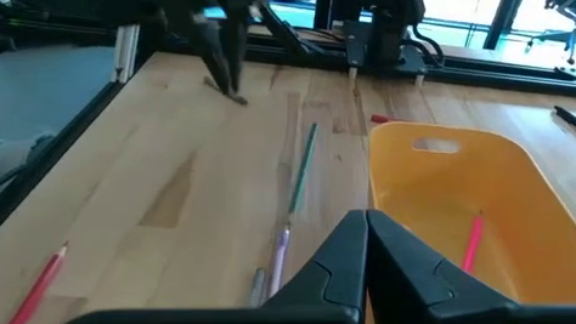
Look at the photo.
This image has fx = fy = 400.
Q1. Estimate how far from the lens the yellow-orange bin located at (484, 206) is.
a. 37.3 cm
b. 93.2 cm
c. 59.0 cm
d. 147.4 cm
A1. a.

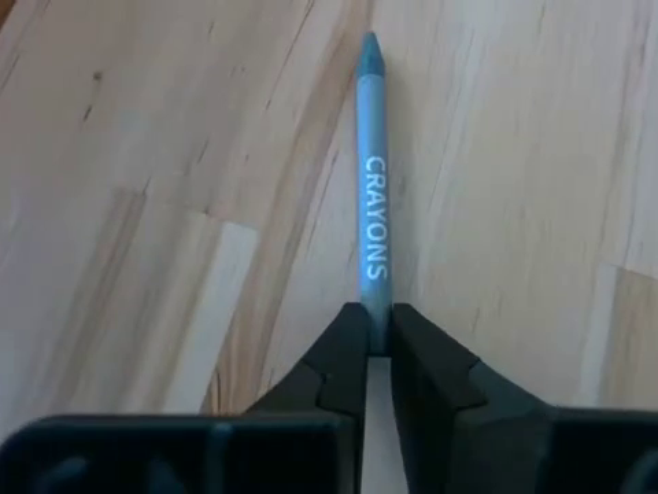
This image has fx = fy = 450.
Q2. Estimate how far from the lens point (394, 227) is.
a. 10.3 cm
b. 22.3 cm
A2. a.

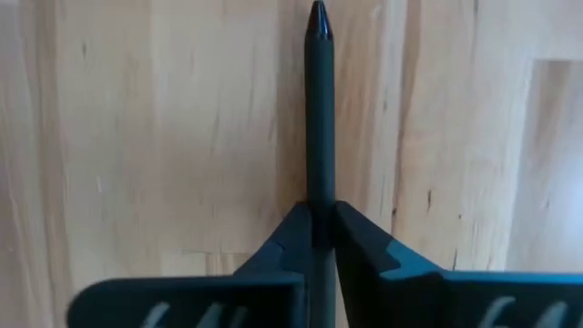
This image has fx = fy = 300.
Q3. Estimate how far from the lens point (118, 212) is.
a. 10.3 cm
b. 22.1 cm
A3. a.

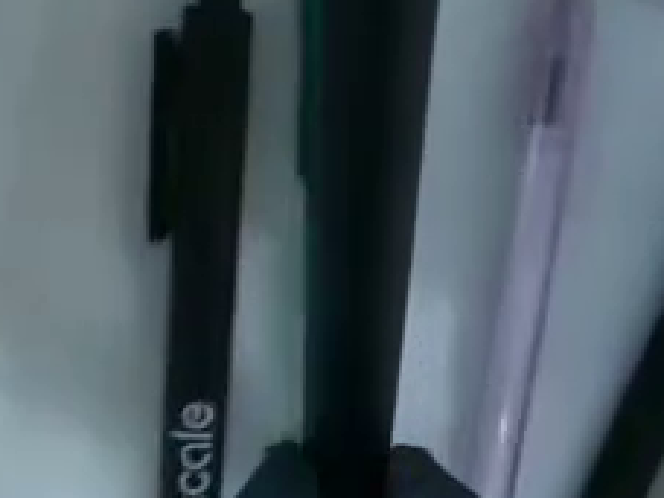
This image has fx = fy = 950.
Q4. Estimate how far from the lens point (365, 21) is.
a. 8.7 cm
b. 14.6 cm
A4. a.

